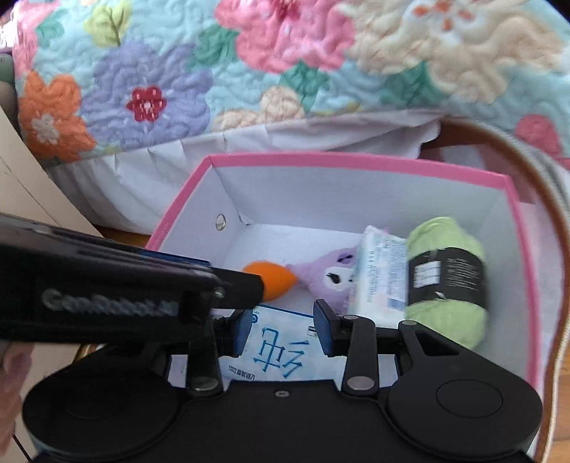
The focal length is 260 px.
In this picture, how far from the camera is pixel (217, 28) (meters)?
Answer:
About 0.198 m.
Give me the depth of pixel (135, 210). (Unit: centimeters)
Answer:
The camera is 33.2 cm from pixel (135, 210).
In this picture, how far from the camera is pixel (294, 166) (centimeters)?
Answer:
Somewhere near 22.9 cm.
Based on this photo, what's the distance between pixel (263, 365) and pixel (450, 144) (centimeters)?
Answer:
Estimated: 28.7 cm.
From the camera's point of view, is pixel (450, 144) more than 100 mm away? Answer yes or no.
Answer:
yes
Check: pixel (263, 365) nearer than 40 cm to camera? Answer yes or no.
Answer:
yes
